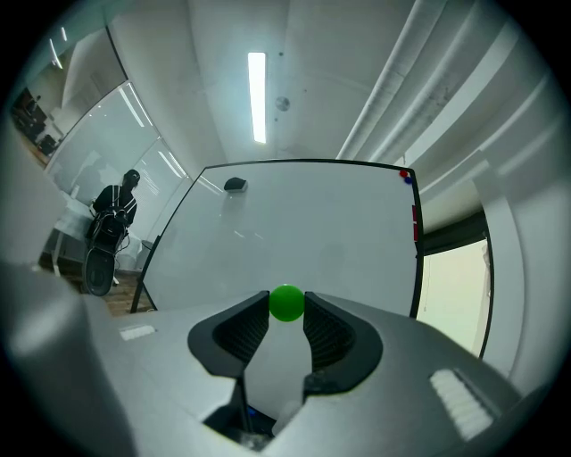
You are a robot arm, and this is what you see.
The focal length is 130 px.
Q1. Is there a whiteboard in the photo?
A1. Yes, there is a large whiteboard in the photo.

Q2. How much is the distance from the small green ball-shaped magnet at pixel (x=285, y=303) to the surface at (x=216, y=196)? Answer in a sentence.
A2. The distance is about 0.687m.

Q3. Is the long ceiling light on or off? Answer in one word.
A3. On

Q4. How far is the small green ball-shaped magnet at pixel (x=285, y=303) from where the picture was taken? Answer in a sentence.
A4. I'd say 0.100m.

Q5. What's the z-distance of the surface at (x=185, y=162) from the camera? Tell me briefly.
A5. Roughly 2.315m.

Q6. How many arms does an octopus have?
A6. An octopus has eight arms.

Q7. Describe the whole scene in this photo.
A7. A wide-angle view shows a gripper with two black fingers and a round green object between their tips, facing a big white board with a dark frame. A black object is on the board near its top left, and small red and blue items are along its right side. A person in dark clothes is on the left near a chair, and a bright strip light shines from the ceiling.

